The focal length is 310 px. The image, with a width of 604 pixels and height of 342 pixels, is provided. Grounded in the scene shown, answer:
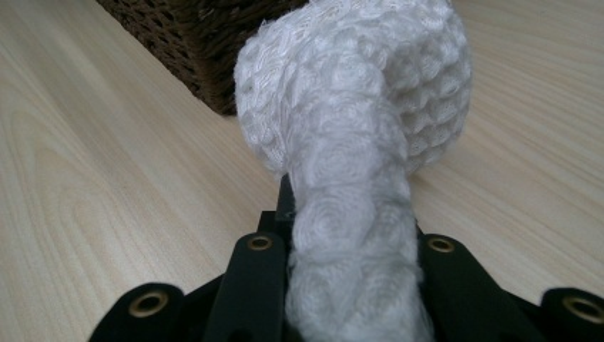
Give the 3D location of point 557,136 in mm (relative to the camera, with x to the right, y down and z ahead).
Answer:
(142, -19, 171)

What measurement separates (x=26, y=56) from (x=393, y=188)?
0.29 m

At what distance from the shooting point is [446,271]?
66 millimetres

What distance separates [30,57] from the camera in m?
0.23

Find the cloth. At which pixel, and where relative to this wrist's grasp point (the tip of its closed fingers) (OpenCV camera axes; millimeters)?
(356, 107), offset (4, -22, -38)

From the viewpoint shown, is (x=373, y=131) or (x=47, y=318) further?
(x=47, y=318)

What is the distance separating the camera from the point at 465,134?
6.84 inches

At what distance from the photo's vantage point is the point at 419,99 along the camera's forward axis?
0.09 m

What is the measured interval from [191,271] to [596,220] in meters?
0.19

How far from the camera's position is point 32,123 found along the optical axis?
19.3 centimetres

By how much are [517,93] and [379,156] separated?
17.1 centimetres

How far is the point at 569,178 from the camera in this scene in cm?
15.7

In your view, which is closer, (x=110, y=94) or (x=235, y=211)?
(x=235, y=211)

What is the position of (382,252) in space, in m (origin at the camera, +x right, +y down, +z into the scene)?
(0.016, 0.017, 0.063)

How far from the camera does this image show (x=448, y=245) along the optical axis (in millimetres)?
76

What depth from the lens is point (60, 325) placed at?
0.13m

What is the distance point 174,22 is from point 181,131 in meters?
0.07

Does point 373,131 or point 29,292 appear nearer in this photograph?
point 373,131
